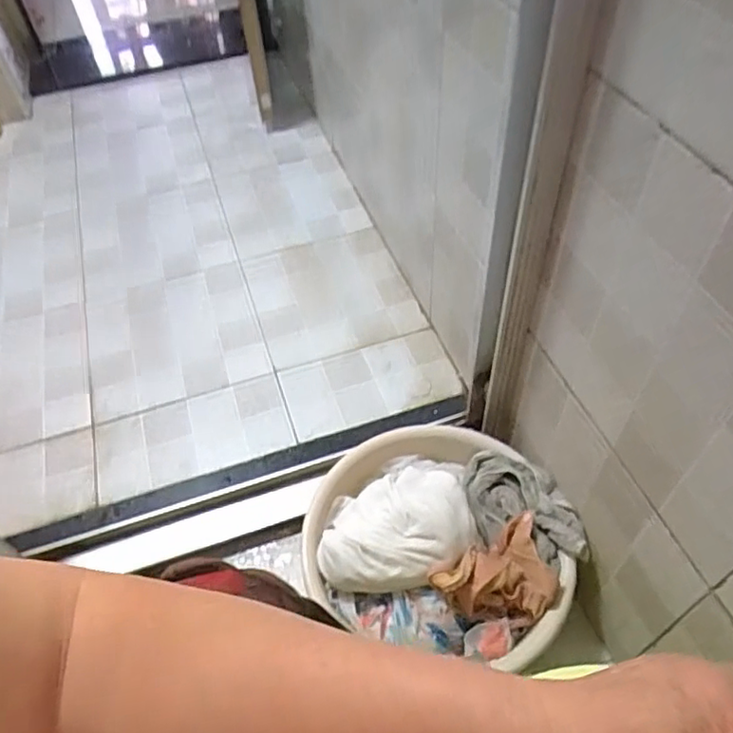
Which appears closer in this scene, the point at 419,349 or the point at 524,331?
the point at 524,331

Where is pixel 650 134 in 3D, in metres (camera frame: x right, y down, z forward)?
(0.206, -0.169, 0.444)

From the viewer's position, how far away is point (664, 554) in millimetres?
568

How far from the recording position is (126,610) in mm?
276

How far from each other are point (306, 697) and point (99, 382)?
2.909ft

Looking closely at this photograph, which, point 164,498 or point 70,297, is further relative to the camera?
point 70,297

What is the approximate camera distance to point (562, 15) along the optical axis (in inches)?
17.97

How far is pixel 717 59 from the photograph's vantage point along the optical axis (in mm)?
392

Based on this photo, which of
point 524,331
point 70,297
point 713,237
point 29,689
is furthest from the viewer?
point 70,297

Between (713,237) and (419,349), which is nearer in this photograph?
(713,237)

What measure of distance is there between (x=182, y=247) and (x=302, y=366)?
458 millimetres

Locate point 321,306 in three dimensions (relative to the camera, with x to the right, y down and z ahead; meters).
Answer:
(-0.086, -0.115, 1.164)

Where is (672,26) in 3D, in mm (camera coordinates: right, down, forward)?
(205, -227, 408)

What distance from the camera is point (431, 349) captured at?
3.467 ft

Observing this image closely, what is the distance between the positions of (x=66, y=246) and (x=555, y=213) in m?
1.006

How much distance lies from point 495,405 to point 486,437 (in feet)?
0.144

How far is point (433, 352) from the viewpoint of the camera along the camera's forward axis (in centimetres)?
105.2

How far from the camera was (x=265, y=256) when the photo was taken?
125.6 centimetres

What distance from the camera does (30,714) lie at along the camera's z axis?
248 millimetres

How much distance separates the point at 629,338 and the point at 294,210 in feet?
3.031

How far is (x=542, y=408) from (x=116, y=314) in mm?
892

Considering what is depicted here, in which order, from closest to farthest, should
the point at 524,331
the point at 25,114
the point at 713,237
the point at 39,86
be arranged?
the point at 713,237 → the point at 524,331 → the point at 25,114 → the point at 39,86

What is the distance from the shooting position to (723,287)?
16.65 inches
